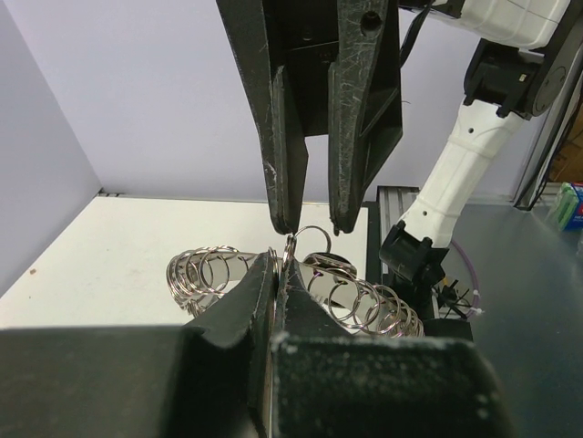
Question: closer one? the coil at (207, 270) / the surface at (568, 276)
Answer: The coil at (207, 270)

Question: What is the distance between the camera and the surface at (512, 213)?
Answer: About 742 mm

Question: Please report the distance between the lens and the surface at (511, 382).
Answer: About 491 mm

Question: Is the surface at (557, 396) less than 850 mm out from the lens? True or false?
Answer: True

Question: Work out whether the surface at (113, 147) or the surface at (184, 17) is the more distant one.
Answer: The surface at (113, 147)

Question: Can you tell how far the surface at (104, 202) is from the camera?
Answer: About 904 mm

